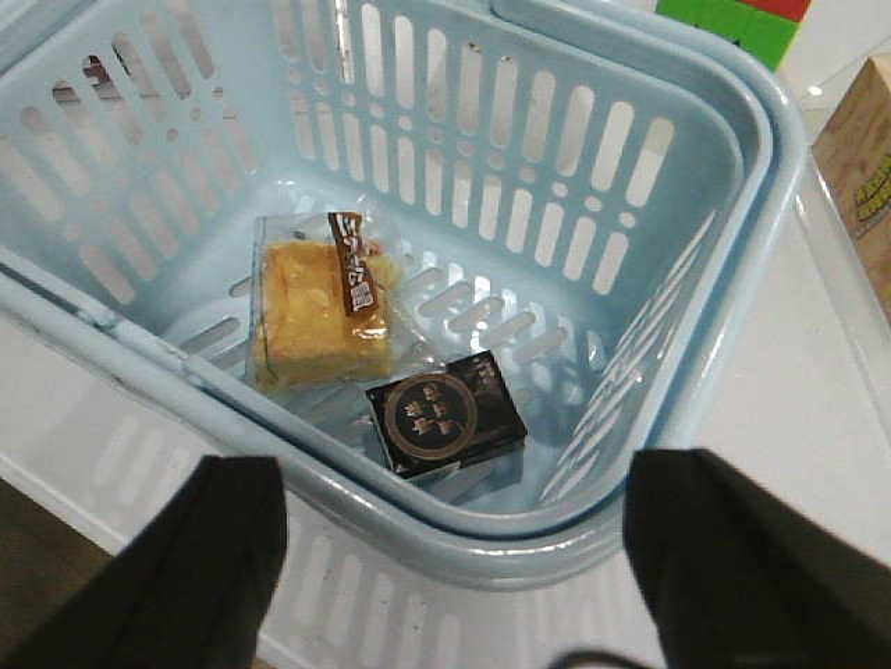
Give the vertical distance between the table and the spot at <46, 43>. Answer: 7 inches
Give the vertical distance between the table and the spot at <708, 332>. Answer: 7 inches
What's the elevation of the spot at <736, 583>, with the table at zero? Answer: 11 inches
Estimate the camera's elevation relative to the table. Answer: 15 inches
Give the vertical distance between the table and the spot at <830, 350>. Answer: 0 inches
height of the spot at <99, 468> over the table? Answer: 0 inches
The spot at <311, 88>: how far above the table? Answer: 3 inches
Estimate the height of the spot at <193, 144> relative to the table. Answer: 3 inches
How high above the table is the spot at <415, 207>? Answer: 1 inch
